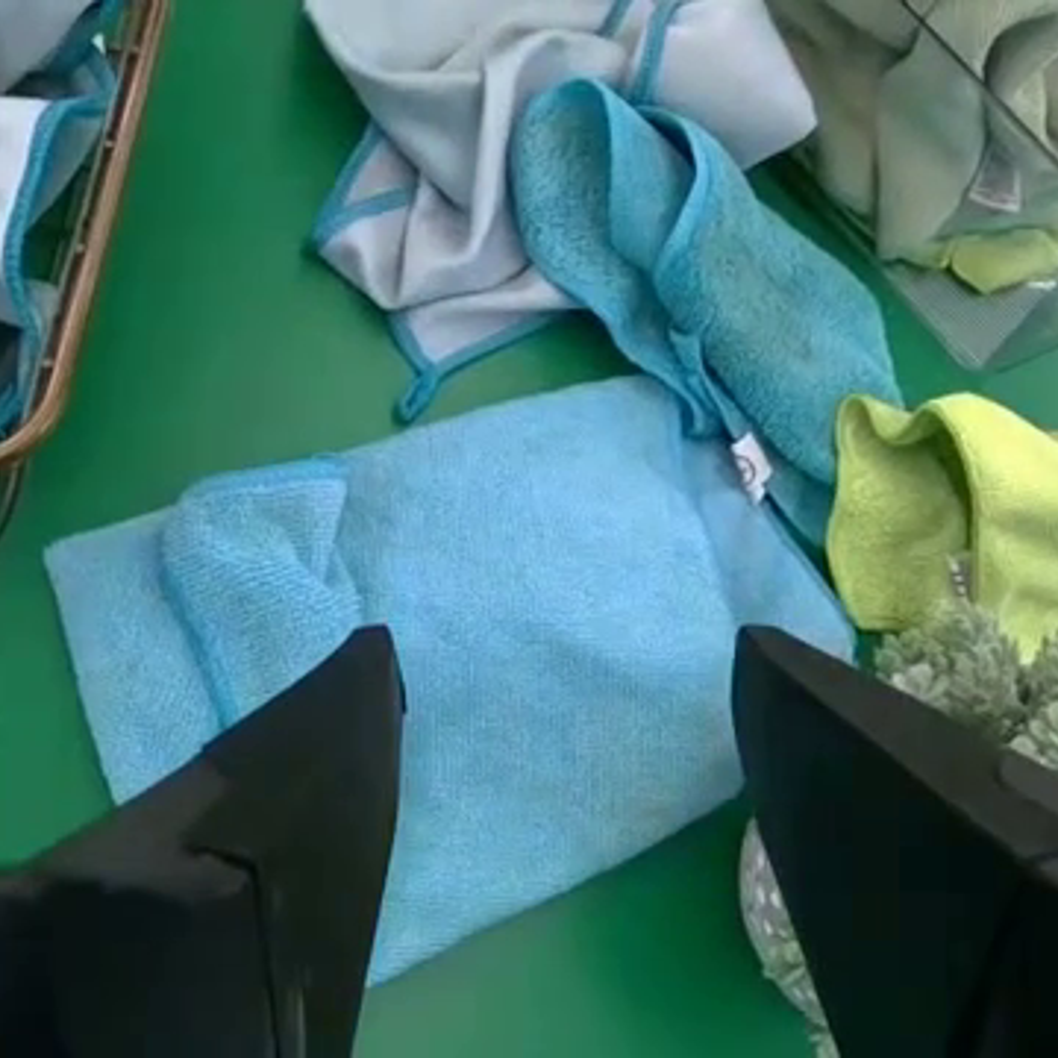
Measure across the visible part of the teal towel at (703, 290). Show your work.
Real span ≈ 16.3 cm
Opposite edges: (524, 118), (834, 415)
Span in pixels = √((834 - 524)² + (415 - 118)²) = 429 px
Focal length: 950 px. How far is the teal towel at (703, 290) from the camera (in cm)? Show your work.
Depth = focal length × real span / span in pixels = 950 × 16.3 / 429 = 36.1 cm
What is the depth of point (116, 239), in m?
0.34
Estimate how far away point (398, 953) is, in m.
0.27
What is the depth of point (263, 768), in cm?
7.1
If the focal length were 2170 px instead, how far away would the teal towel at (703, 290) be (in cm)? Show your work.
Depth = focal length × real span / span in pixels = 2170 × 16.3 / 429 = 82.4 cm
